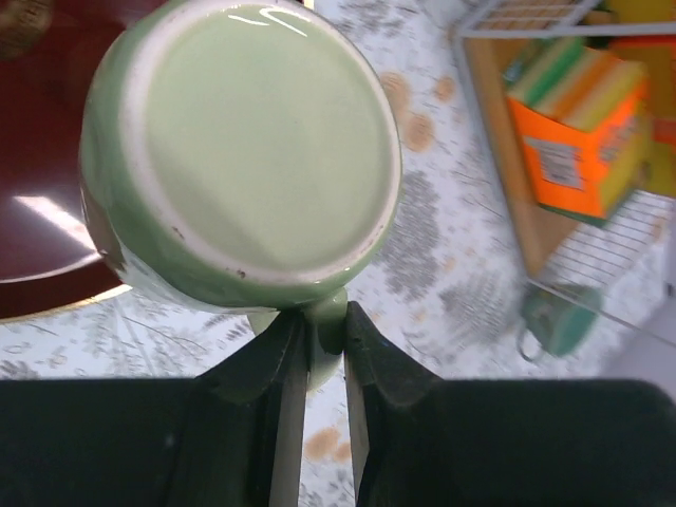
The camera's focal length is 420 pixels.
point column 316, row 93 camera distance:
10.1 cm
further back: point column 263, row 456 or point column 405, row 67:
Point column 405, row 67
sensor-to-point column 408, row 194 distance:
34.2 cm
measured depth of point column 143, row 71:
8.1 cm
